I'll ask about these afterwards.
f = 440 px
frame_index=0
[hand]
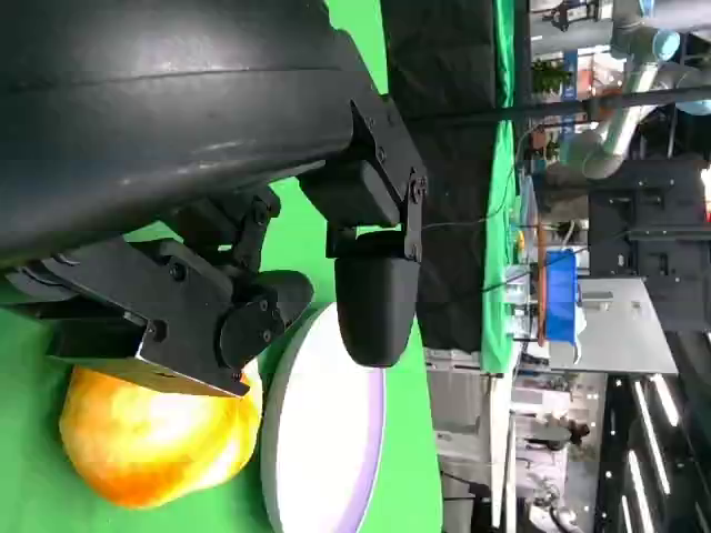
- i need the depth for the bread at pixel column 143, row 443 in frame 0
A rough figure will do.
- 6 inches.
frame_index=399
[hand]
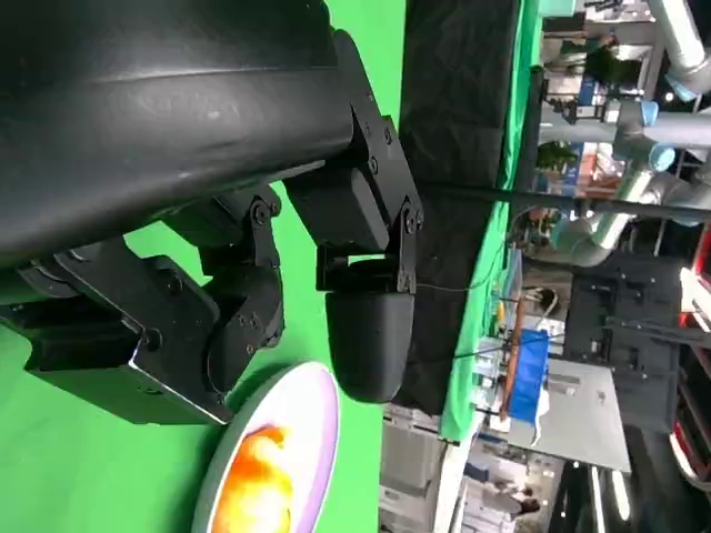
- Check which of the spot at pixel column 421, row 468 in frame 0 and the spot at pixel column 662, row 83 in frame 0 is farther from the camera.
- The spot at pixel column 662, row 83 in frame 0.
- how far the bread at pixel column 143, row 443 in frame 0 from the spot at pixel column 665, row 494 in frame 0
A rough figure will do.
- 224 inches.
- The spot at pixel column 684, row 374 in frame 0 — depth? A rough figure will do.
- 177 inches.
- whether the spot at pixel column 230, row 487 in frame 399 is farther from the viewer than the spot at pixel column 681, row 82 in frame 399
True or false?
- False.
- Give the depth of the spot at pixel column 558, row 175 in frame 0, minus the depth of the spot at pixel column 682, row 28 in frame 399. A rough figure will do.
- 40 inches.
